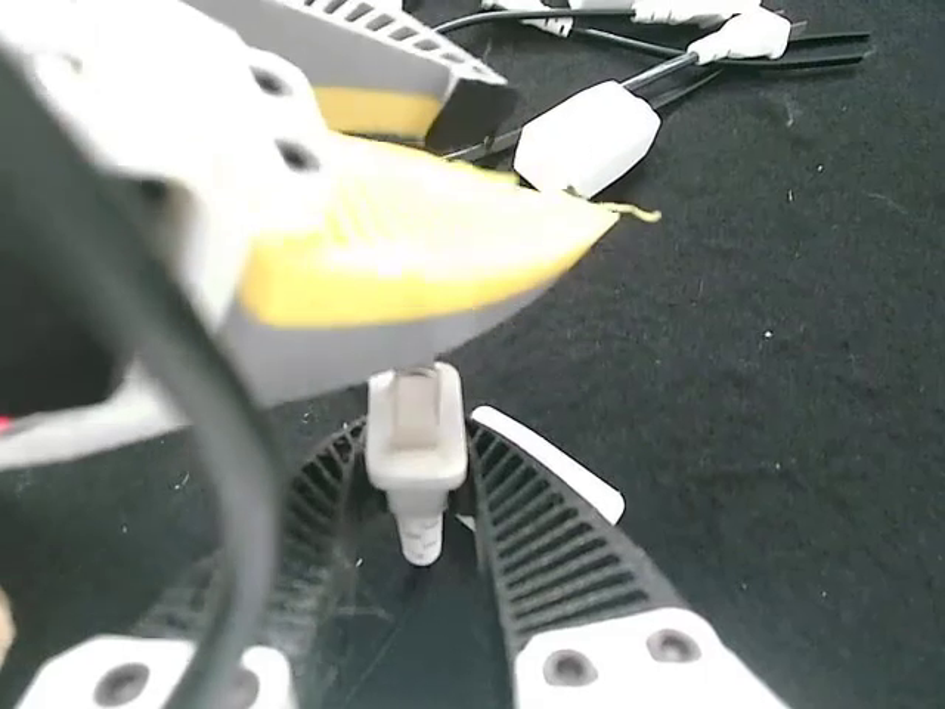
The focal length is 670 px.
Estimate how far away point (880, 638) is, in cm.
18.6
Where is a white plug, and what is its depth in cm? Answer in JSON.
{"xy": [417, 426], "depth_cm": 11.1}
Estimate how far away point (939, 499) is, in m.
0.205
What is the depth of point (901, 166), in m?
0.261
